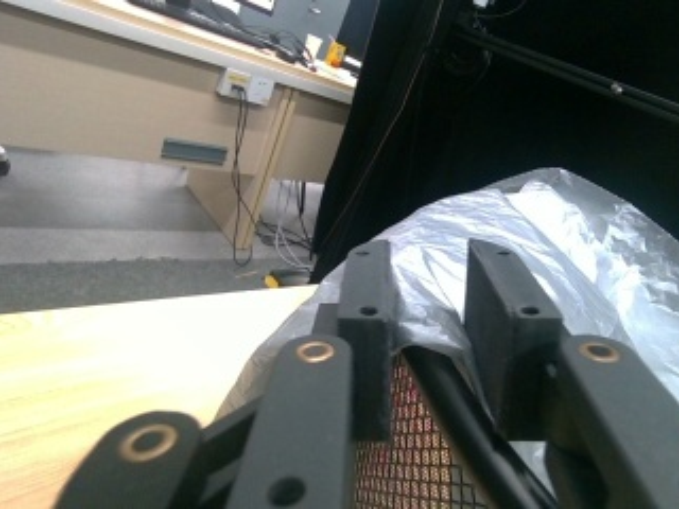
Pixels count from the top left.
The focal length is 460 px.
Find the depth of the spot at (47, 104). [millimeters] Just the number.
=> 1259
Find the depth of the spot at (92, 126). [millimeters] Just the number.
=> 1341
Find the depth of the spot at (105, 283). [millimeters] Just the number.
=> 1422
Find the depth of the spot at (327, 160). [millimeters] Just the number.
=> 1840
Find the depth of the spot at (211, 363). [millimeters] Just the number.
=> 454
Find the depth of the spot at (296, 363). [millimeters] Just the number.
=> 70
